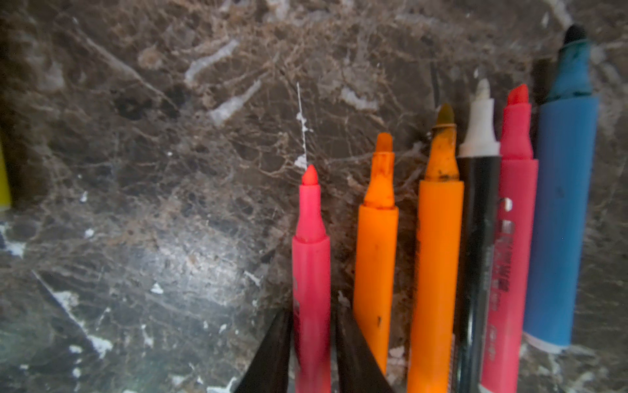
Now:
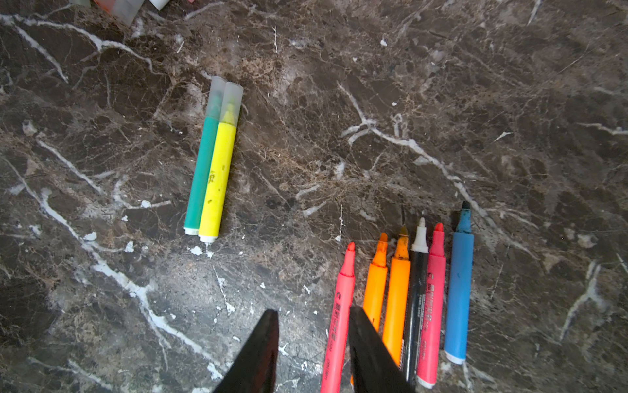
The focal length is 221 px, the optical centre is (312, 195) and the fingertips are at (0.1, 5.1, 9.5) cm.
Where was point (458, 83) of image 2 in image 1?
out of view
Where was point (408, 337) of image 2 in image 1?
[464, 329]
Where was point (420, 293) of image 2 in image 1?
[487, 244]
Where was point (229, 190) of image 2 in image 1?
[10, 89]
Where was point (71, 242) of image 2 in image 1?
out of view
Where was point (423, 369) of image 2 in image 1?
[494, 377]
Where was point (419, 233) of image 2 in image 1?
[477, 116]
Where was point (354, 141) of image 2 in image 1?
out of view
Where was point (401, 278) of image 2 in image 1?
[446, 221]
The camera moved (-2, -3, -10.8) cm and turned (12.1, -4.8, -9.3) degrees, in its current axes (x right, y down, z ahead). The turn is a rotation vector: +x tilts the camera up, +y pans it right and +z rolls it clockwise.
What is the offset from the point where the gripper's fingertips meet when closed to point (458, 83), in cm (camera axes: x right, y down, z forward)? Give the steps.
Match in image 1: out of view, so can't triangulate
Depth: about 20.6 cm
Right of the camera: about 13.6 cm
Down from the camera: about -9.8 cm
From the fingertips = (right, down, depth) - fingertips = (13.6, -9.8, 20.6) - (0.1, 5.1, 9.5) = (13.5, -14.9, 11.1) cm
Between the fingers? no
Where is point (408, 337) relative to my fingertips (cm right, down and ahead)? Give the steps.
Match in image 1: (464, 329)
Lens distortion: small
With the camera's turn undone = (464, 329) rotated by (-12.1, 4.8, 9.3) degrees = (492, 450)
Parallax in y = 450 - 337 = 113 px
Pixels from centre = 450 - 195 = 255 px
Depth = (focal length * move down - pixels from centre * move ahead) / parallax = (221 * (-3) - 255 * (-10.8)) / 113 = (-663 - (-2754)) / 113 = 2091 / 113 = 18.5 cm
Right of the camera: about 8.0 cm
Down from the camera: about 11.1 cm
From the fingertips = (right, down, depth) - fingertips = (8.0, 11.1, 18.5) - (0.1, 5.1, 9.5) = (7.9, 6.0, 9.0) cm
Between the fingers? no
